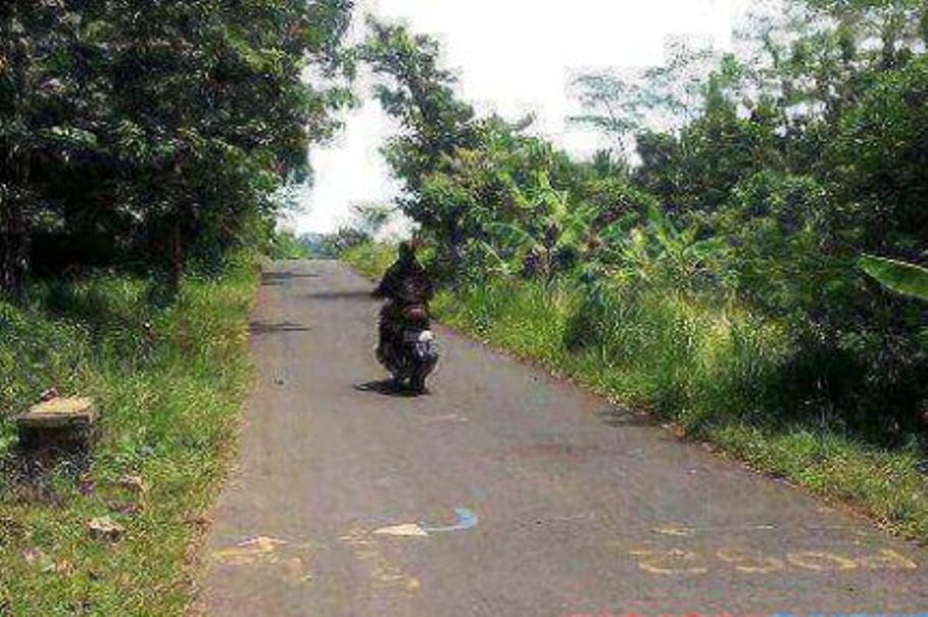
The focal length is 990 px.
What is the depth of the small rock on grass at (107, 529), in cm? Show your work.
Opposite edges: (86, 524), (124, 530)
Physical span ≈ 23.5 cm
Span in the image = √((124 - 86)² + (530 - 524)²) = 38 px
Depth = focal length × physical span / span in the image = 990 × 23.5 / 38 = 612.2 cm
